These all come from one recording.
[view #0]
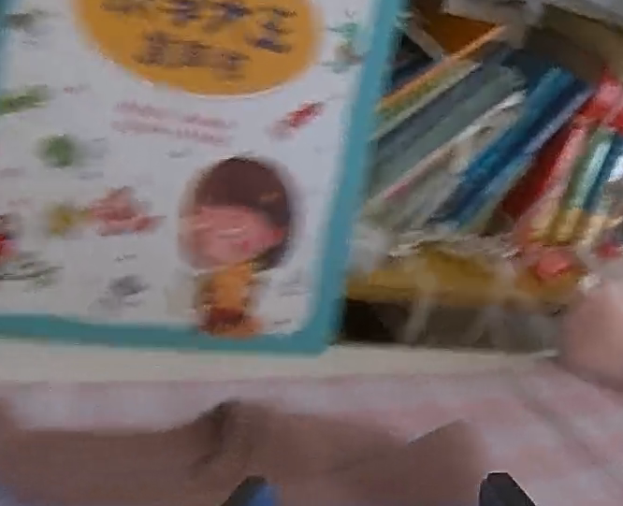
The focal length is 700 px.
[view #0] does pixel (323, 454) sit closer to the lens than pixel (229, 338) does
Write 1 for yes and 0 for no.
1
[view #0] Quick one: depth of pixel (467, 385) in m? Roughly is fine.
0.48
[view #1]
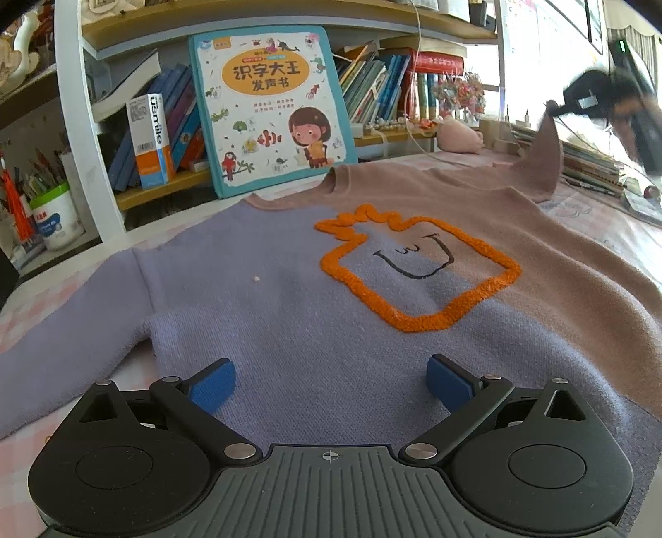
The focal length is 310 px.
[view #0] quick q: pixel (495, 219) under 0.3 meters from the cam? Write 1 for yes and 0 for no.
0
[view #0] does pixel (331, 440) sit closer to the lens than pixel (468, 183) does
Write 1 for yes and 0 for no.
1
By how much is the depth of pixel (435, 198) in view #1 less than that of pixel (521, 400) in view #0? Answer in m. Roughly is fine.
0.14
